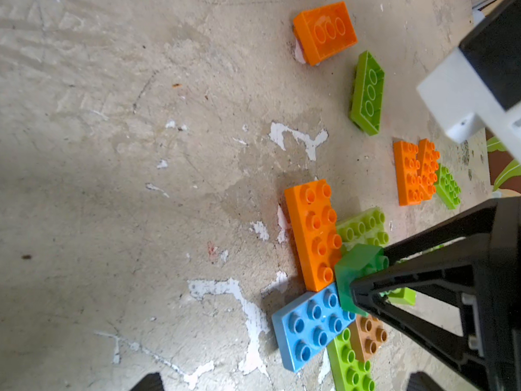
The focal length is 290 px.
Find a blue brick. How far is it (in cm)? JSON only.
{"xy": [311, 321], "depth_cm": 17.6}
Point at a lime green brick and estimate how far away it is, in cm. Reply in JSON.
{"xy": [368, 89], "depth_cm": 26.2}
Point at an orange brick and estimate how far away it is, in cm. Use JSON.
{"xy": [317, 236], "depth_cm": 18.3}
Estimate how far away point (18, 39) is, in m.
0.108
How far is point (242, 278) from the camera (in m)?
0.166
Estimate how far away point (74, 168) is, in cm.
11.6
